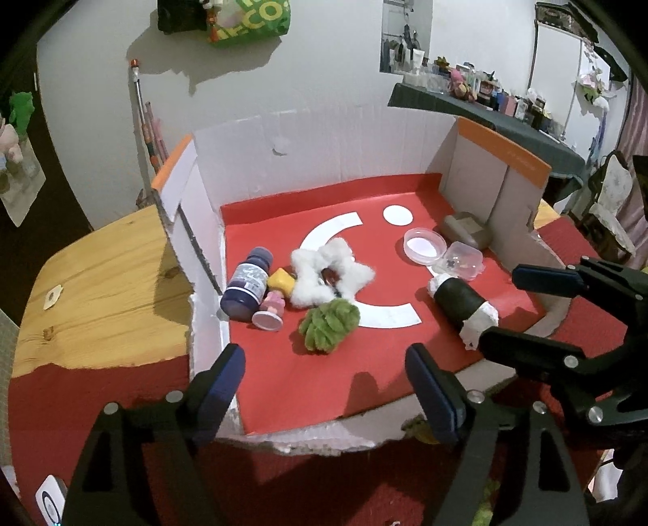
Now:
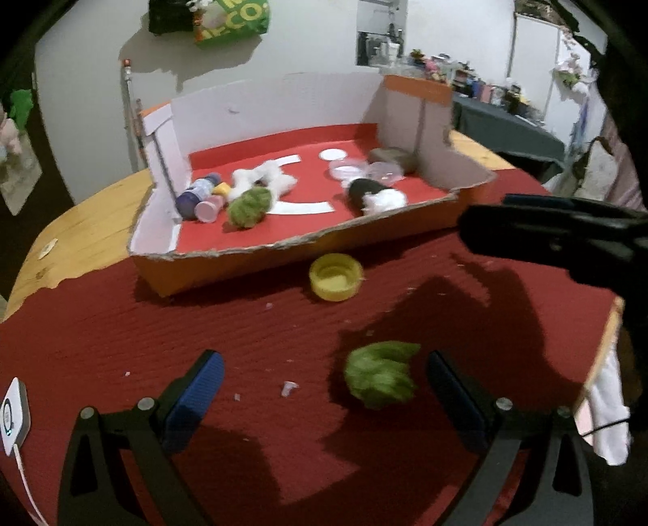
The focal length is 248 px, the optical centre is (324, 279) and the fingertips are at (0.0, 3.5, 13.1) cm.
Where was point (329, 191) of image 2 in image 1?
[409, 285]
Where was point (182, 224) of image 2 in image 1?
[230, 324]
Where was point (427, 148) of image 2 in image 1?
[504, 224]
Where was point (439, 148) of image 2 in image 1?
[520, 230]
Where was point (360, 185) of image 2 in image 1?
[453, 294]
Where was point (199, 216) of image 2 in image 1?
[257, 324]
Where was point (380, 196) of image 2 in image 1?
[477, 317]
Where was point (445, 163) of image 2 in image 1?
[523, 247]
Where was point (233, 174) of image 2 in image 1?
[292, 258]
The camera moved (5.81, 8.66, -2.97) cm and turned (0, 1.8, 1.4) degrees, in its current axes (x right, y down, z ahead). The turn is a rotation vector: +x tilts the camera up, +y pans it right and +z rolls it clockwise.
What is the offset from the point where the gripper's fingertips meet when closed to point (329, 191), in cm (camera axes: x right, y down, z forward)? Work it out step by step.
Match in image 1: (409, 285)
Lens distortion: small
With the camera's turn undone = (409, 285) rotated by (0, -1.8, -1.4) degrees = (401, 283)
Shift in y = 283 - 191 = 92 px
Pixels from centre = 283 - 279 = 4 px
Depth = (focal length * move down - pixels from centre * move ahead) / shift = (248 * 8.66 - 4 * (-2.97)) / 92 = (2147.68 - (-11.88)) / 92 = 2159.56 / 92 = 23.5 cm
Right of the camera ~ 0.5 cm
Down from the camera ~ -8.7 cm
Offset = (right, down, depth) - fingertips = (0.5, -8.7, 23.5) - (0.0, 3.5, 13.1) = (0.5, -12.2, 10.4) cm
Is that point where the fingertips would close? no
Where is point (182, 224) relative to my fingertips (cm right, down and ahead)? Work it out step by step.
Match in image 1: (230, 324)
Lens distortion: too large to triangulate
Depth ~ 19.8 cm
Right of the camera ~ -13.0 cm
Down from the camera ~ -5.1 cm
Offset = (right, down, depth) - fingertips = (-13.0, -5.1, 19.8) - (0.0, 3.5, 13.1) = (-13.0, -8.6, 6.7) cm
Is that point where the fingertips would close? no
